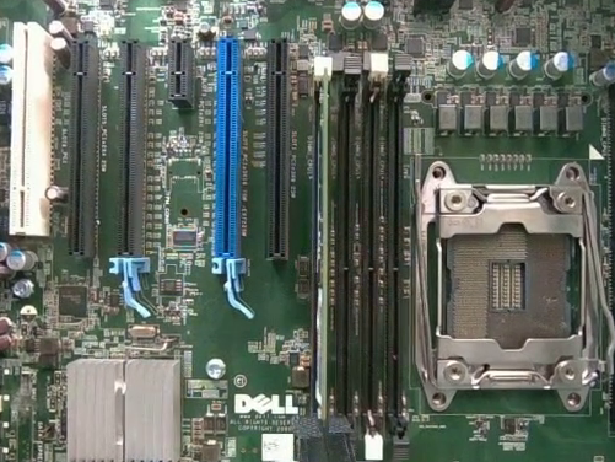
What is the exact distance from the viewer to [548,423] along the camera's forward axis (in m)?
0.20

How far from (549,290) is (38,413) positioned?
223mm

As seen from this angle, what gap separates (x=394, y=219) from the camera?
0.670ft

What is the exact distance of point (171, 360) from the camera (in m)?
0.20

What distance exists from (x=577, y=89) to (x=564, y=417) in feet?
0.46

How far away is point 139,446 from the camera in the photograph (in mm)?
190

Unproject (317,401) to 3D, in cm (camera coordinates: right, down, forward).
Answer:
(0.4, 7.0, 19.6)

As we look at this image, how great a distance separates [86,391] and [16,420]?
4.0 cm

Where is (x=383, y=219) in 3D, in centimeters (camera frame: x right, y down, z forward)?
(3.2, -0.5, 20.4)

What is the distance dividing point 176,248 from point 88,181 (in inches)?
1.80

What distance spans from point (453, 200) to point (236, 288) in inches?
3.77

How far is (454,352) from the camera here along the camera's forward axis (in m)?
0.20

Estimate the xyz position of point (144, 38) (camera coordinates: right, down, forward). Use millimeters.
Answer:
(-71, -83, 211)

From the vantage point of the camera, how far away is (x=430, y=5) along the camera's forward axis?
0.681 feet

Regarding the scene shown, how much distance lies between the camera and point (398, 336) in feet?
0.66

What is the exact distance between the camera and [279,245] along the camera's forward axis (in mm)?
198

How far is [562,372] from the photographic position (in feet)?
0.64

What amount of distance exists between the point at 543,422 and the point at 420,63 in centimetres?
16.1
